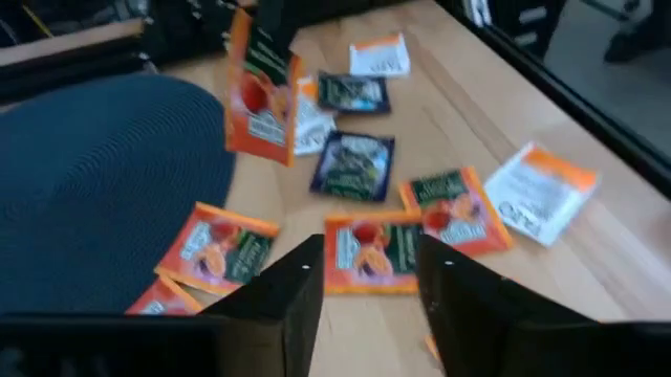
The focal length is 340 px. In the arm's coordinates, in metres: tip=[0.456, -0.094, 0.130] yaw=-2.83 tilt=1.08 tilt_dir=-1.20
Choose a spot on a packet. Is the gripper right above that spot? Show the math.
Packet: pixel (213, 261)
Where the gripper would land: (379, 364)
Error right in the image ≈ -0.119 m
Error up in the image ≈ 0.074 m
Image right, in the arm's axes = (cos(yaw), sin(yaw)) = (cos(-2.83), sin(-2.83)) = (-0.952, -0.307)
Image up, in the arm's axes = (-sin(yaw), cos(yaw)) = (0.307, -0.952)
Move = error right × image right + error up × image up = -0.119 × (-0.952, -0.307) + 0.074 × (0.307, -0.952) = (0.136, -0.034) m
Goal = tip + move = (0.456, -0.094) + (0.136, -0.034) = (0.592, -0.128) m
Distance to move = √(0.136² + (-0.034)²) = 0.140 m
Lined up (within 0.02 m)? 0.140 ≥ 0.02, so no
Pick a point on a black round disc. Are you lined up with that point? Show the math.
Black round disc: pixel (115, 156)
Where the gripper would land: (379, 364)
Error right in the image ≈ -0.255 m
Error up in the image ≈ 0.201 m
Image right, in the arm's axes = (cos(yaw), sin(yaw)) = (cos(-2.83), sin(-2.83)) = (-0.952, -0.307)
Image up, in the arm's axes = (-sin(yaw), cos(yaw)) = (0.307, -0.952)
Move = error right × image right + error up × image up = -0.255 × (-0.952, -0.307) + 0.201 × (0.307, -0.952) = (0.304, -0.113) m
Goal = tip + move = (0.456, -0.094) + (0.304, -0.113) = (0.760, -0.207) m
Distance to move = √(0.304² + (-0.113)²) = 0.324 m
Lined up (within 0.02 m)? 0.324 ≥ 0.02, so no
